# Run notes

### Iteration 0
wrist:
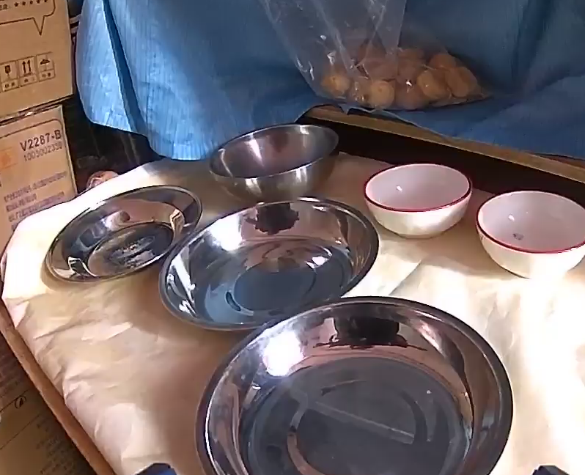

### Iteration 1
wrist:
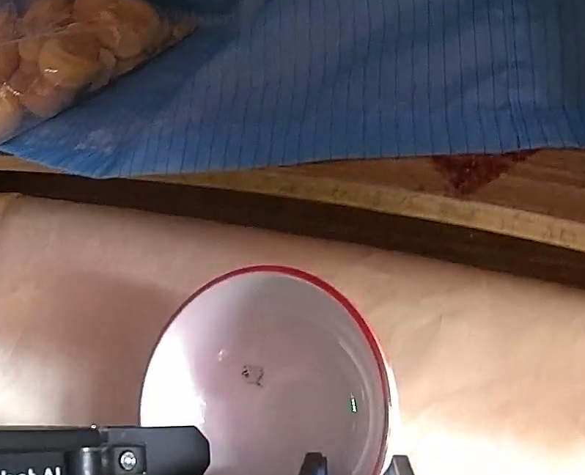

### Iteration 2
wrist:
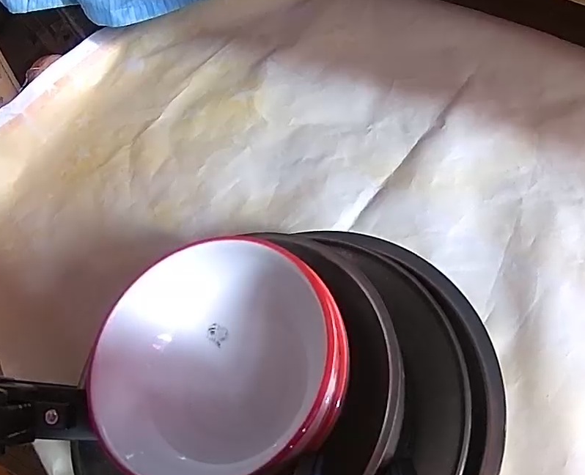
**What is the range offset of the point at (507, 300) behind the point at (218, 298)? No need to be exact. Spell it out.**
four centimetres

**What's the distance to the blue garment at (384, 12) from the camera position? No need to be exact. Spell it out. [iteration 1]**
eighteen centimetres

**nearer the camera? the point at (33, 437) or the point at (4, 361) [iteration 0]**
the point at (4, 361)

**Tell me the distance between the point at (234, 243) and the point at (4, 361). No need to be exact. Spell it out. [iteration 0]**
twenty-eight centimetres

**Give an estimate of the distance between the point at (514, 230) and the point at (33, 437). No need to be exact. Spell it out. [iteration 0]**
fifty-seven centimetres

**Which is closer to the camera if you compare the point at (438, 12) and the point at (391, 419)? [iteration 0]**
the point at (391, 419)

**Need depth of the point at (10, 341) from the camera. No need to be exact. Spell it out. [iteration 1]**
twenty-five centimetres

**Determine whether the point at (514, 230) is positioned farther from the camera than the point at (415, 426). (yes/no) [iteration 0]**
yes

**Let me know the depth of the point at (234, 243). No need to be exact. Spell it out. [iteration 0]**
forty-five centimetres

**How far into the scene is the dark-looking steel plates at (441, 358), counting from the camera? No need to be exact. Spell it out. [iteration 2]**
seventeen centimetres

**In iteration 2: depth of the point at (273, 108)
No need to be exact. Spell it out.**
thirty-five centimetres

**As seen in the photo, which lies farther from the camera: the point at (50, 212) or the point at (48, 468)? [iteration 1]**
the point at (50, 212)

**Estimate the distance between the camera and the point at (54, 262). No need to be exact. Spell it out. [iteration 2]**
thirty-five centimetres

